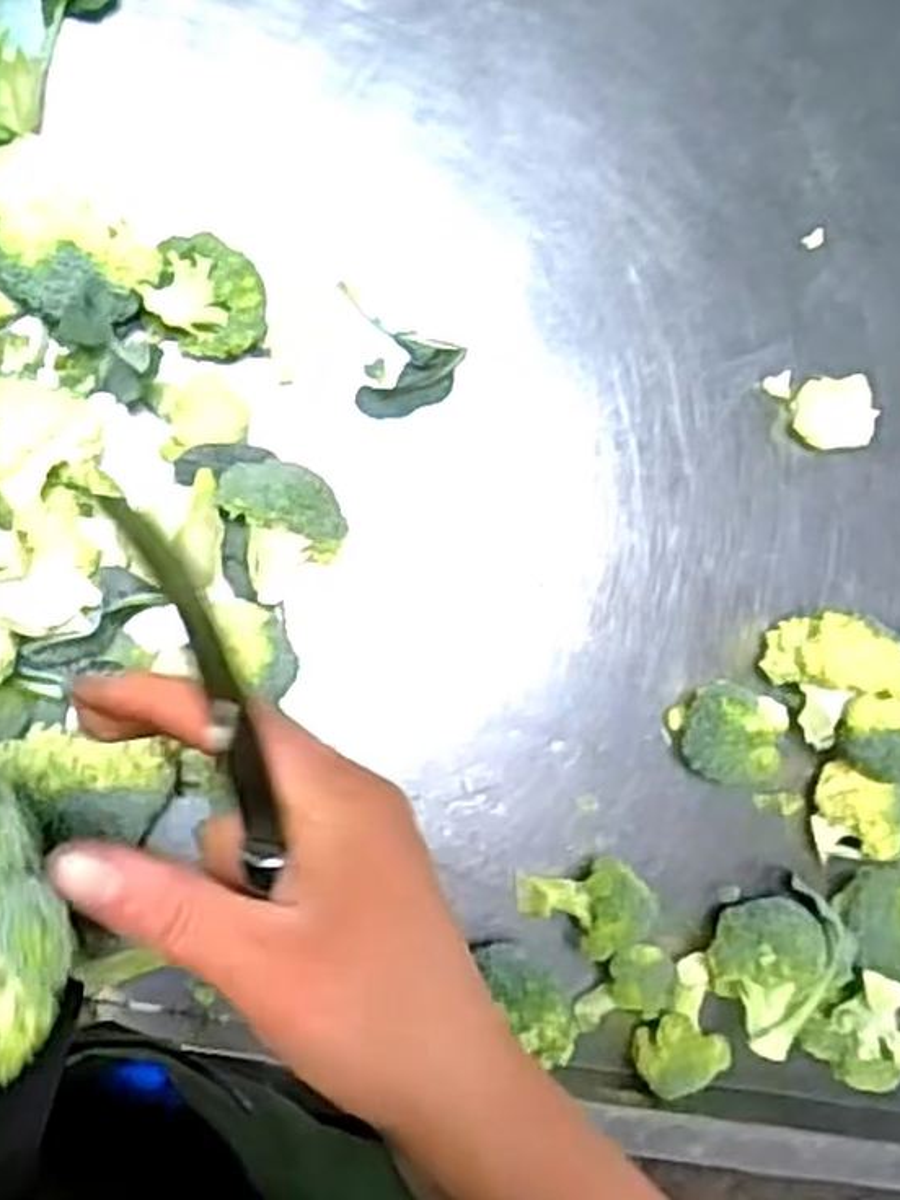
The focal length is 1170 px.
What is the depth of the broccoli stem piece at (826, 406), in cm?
56.6
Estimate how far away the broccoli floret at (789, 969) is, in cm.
54.3
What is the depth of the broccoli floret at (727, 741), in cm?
54.6
